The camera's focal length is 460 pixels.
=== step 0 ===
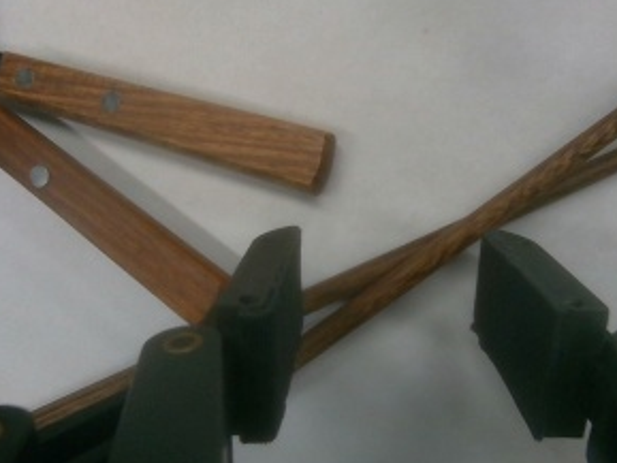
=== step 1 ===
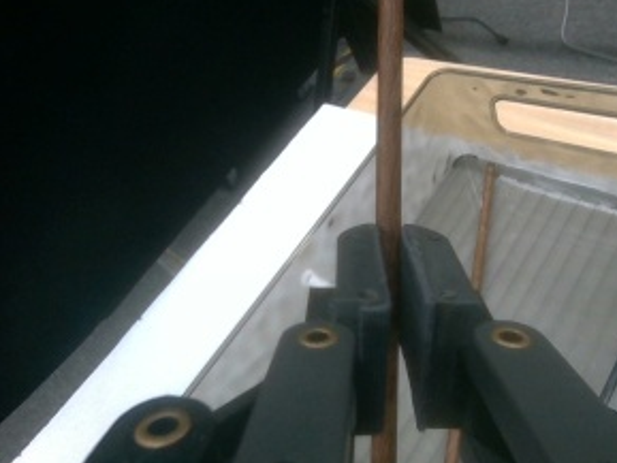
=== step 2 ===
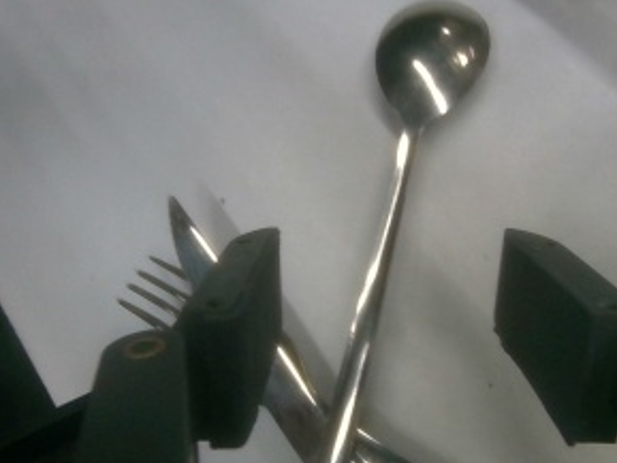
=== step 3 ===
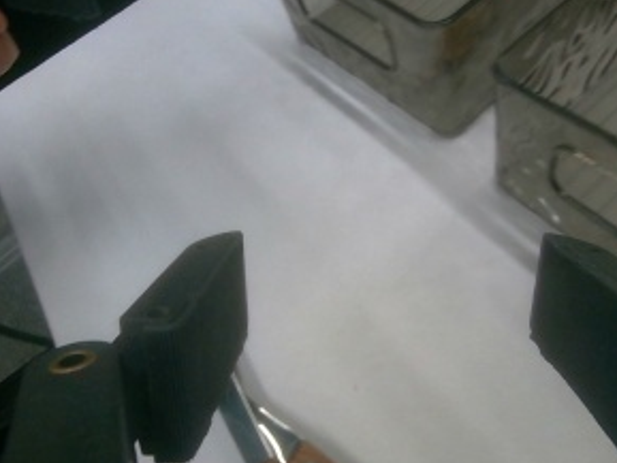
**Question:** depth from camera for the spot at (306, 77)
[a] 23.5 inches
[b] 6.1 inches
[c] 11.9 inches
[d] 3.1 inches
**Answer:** c

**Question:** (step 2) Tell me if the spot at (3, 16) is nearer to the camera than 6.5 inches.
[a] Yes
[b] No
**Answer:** b

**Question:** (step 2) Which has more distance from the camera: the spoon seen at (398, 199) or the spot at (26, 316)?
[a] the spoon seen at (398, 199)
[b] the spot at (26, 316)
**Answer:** b

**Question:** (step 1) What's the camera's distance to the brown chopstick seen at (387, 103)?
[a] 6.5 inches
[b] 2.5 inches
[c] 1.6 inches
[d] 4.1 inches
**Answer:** d

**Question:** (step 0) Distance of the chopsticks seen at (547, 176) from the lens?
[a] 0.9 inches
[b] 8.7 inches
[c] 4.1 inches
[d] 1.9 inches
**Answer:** c

